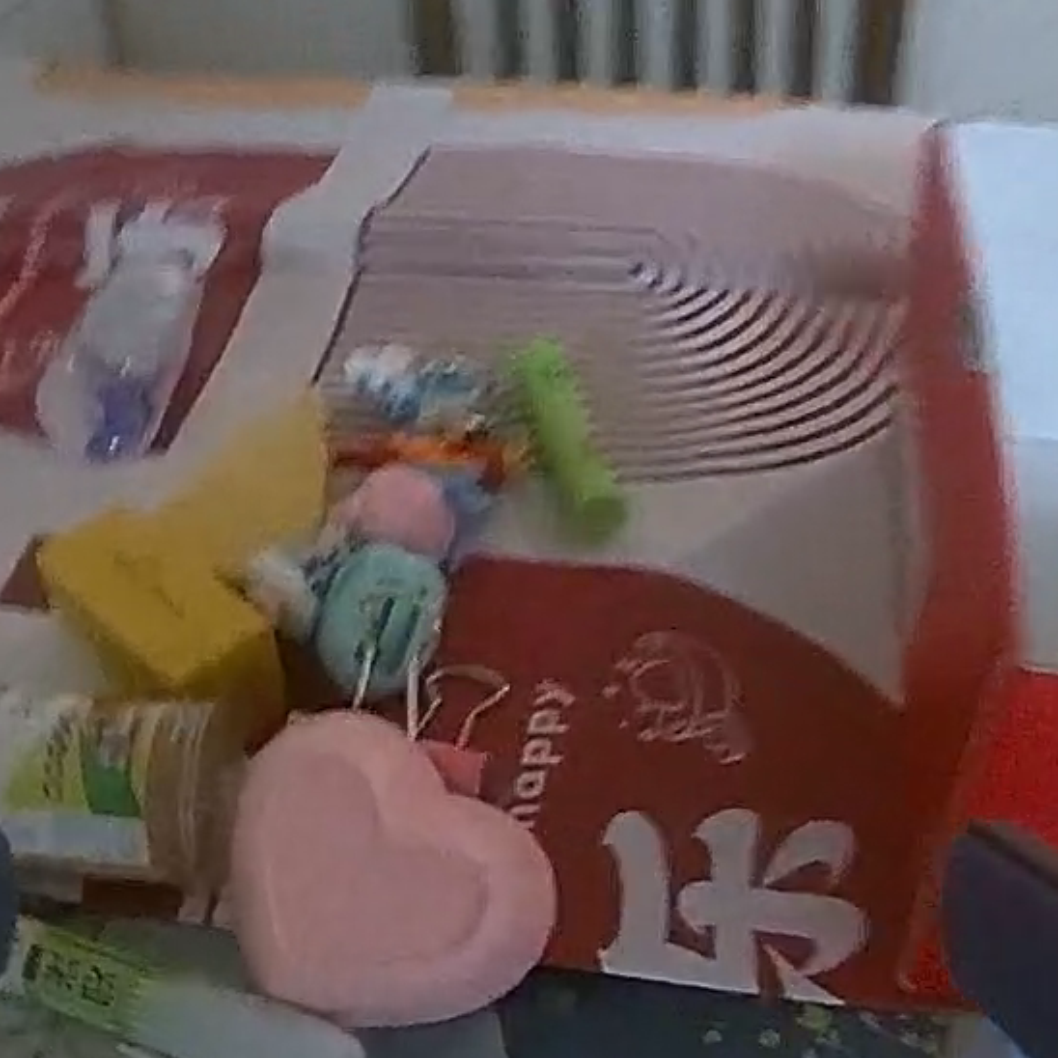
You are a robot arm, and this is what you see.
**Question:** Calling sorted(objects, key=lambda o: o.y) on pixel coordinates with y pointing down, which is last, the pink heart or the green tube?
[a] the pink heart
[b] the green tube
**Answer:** a

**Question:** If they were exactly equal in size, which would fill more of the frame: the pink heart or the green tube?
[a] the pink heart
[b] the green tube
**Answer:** a

